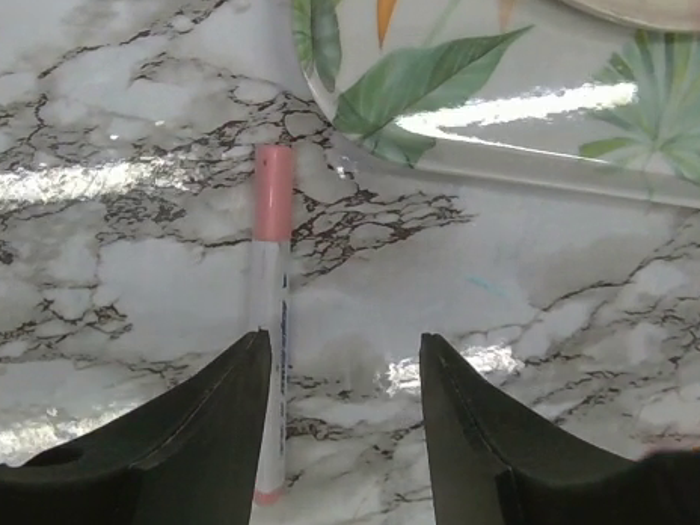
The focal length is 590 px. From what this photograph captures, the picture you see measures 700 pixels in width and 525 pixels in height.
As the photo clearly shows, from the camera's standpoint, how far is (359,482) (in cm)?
21.8

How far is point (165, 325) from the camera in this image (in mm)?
200

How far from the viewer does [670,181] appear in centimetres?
21.4

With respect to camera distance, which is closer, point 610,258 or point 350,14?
point 350,14

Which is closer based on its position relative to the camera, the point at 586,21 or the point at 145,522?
the point at 145,522

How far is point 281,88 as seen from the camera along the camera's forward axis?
195mm

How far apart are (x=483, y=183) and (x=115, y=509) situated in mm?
173

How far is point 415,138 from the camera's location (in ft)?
0.652

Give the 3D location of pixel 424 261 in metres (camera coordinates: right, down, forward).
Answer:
(0.027, 0.000, 0.210)

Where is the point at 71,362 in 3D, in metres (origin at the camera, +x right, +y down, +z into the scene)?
(-0.092, 0.033, 0.197)

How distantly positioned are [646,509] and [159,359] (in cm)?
18.5

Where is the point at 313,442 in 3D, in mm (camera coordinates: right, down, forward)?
(-13, 65, 213)

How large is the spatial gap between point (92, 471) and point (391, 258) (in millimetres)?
150

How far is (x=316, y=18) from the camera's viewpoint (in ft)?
0.622

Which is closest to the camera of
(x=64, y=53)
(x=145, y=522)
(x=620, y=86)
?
(x=145, y=522)

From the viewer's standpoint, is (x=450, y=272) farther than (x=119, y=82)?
Yes

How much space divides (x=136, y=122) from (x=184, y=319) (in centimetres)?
6.5

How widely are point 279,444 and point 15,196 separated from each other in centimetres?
11.7

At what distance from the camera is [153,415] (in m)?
0.093

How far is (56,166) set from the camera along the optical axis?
18.8cm

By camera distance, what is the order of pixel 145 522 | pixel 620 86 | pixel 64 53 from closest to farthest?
pixel 145 522 → pixel 64 53 → pixel 620 86

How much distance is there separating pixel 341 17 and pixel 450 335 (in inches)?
4.54

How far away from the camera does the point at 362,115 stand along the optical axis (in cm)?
19.5
